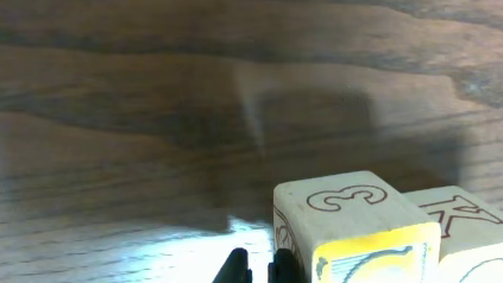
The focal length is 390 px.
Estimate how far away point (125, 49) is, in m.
0.087
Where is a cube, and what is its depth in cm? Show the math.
Location: (362, 236)
Edges: (305, 267), (438, 247)
Apparent size = √((438 - 305)² + (267 - 247)²) = 134 px
Real size ≈ 2.9 cm
Distance from the camera = focal length · real size / apparent size = 390 · 2.9 / 134 = 8.4 cm
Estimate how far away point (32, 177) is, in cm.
9.0
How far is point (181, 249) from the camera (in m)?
0.103
